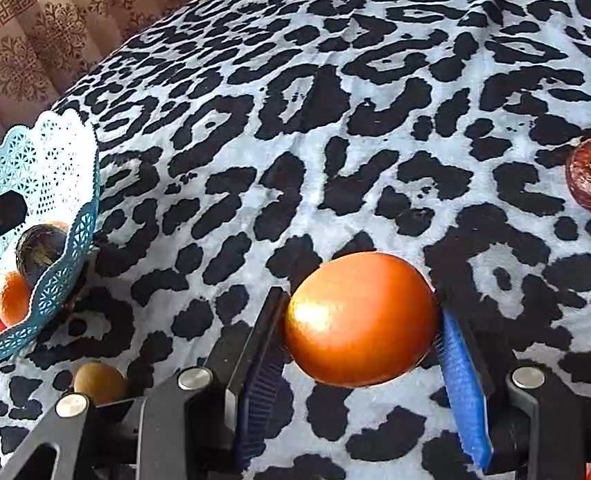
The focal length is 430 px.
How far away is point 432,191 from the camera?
0.666ft

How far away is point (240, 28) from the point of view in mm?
407

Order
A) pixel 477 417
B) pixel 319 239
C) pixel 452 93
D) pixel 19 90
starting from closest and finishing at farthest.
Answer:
pixel 477 417 < pixel 319 239 < pixel 452 93 < pixel 19 90

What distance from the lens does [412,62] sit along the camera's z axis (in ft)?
0.864

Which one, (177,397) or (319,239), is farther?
(319,239)

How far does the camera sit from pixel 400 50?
10.90 inches

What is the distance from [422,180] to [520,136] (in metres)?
0.061

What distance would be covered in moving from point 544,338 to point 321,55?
258mm

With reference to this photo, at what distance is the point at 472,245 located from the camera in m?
0.178

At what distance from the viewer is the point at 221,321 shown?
0.202 metres

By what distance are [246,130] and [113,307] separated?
0.146 meters

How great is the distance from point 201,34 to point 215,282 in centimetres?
33.8

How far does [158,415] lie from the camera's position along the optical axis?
7.3 centimetres

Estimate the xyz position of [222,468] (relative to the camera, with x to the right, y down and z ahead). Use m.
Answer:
(-0.015, 0.044, 0.073)

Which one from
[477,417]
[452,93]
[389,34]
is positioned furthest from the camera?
[389,34]

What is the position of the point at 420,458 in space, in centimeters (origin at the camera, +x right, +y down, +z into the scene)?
(4.2, 8.1, 13.6)

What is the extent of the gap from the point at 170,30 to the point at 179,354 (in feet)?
1.409

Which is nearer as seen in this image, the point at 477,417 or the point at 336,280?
the point at 477,417

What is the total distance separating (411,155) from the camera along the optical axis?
8.75 inches

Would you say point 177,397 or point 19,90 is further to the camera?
point 19,90

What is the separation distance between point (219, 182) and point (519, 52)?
216mm

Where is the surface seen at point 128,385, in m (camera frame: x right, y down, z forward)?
(-0.087, 0.075, 0.198)

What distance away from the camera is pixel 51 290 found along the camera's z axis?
8.07 inches
